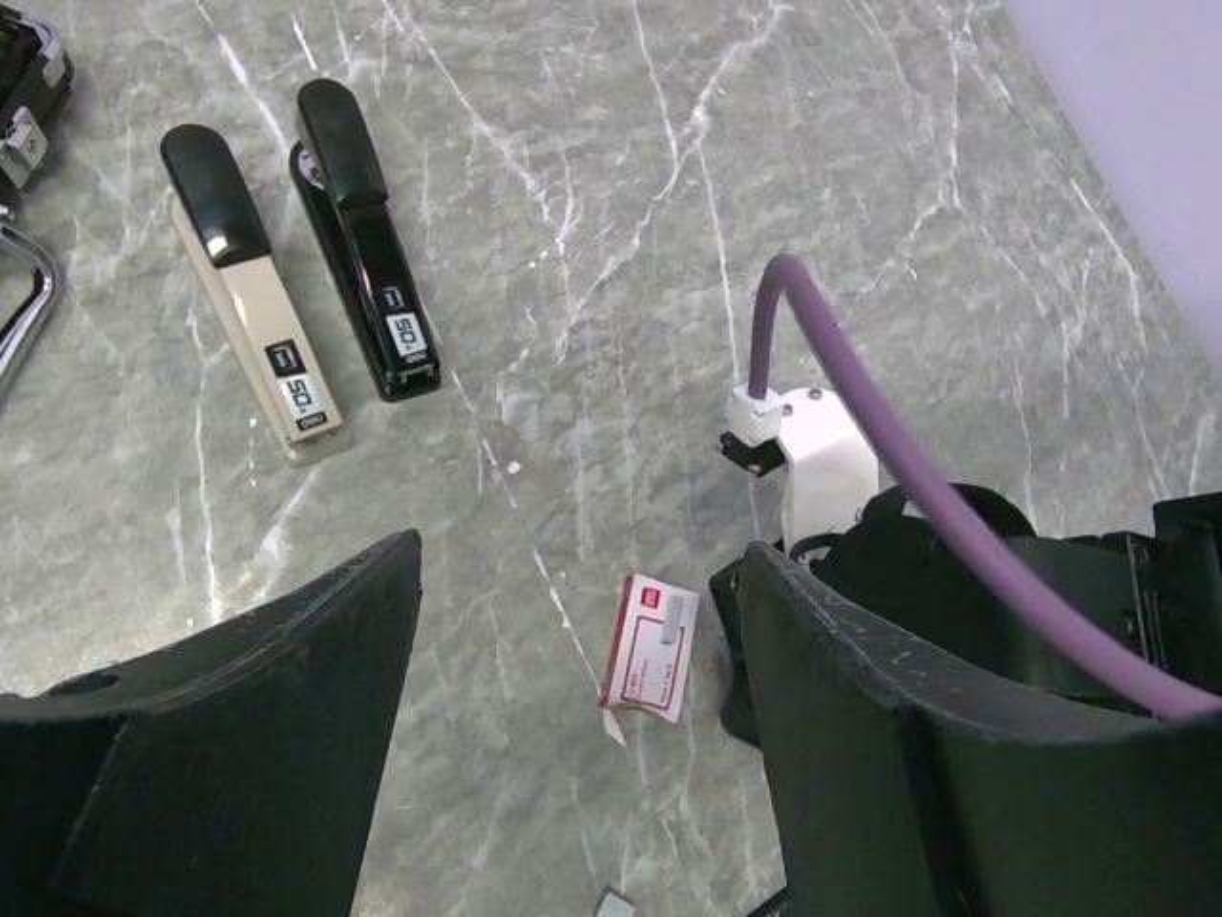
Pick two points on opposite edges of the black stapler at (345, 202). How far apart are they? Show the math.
Actual span ≈ 15.4 cm
Edge pixels: (307, 82), (408, 397)
Span in the image = √((408 − 307)² + (397 − 82)²) = 331 px
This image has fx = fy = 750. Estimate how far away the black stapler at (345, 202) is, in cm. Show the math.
Distance = focal length × actual span / span in the image = 750 × 15.4 / 331 = 34.9 cm
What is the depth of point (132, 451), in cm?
33.5
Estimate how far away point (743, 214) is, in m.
0.49
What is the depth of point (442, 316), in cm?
40.2
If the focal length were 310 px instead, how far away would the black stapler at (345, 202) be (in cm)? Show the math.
Distance = focal length × actual span / span in the image = 310 × 15.4 / 331 = 14.4 cm
